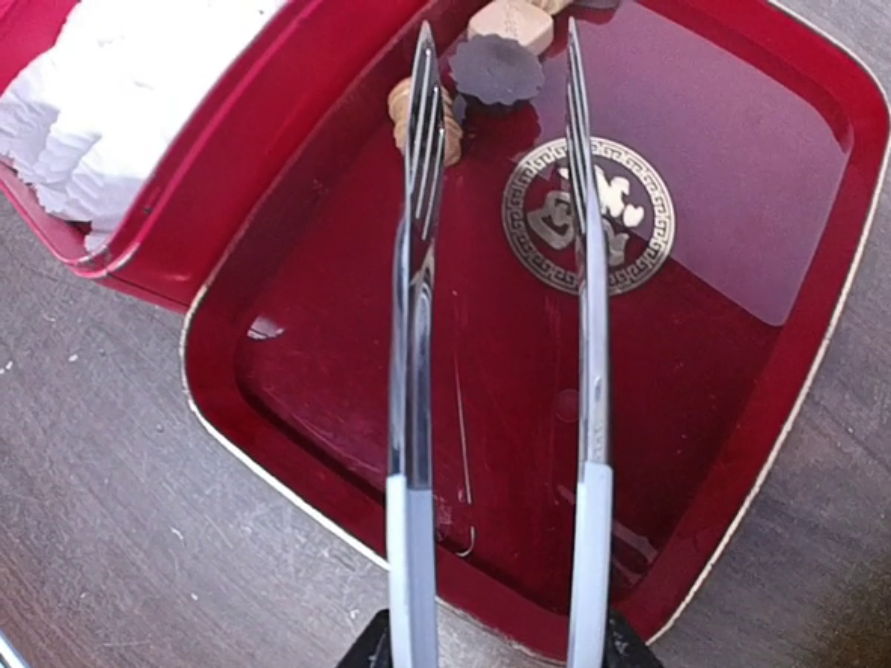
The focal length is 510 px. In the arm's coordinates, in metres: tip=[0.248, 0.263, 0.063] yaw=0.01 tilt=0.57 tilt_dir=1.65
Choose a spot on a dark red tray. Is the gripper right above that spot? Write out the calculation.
Dark red tray: at (742, 127)
Where the gripper would land: (505, 570)
Offset right in the image: about 0.090 m
Offset up in the image: about 0.146 m
Image right, in the arm's axes = (cos(yaw), sin(yaw)) = (cos(0.01), sin(0.01)) = (1.000, 0.010)
Image up, in the arm's axes = (-sin(yaw), cos(yaw)) = (-0.010, 1.000)
Move = offset right * image right + offset up * image up = 0.090 * (1.000, 0.010) + 0.146 * (-0.010, 1.000) = (0.089, 0.147) m
Goal = tip + move = (0.248, 0.263) + (0.089, 0.147) = (0.337, 0.410) m
Length of the move = sqrt(0.089^2 + 0.147^2) = 0.172 m
Lined up (within 0.02 m)? 0.172 >= 0.02, so no
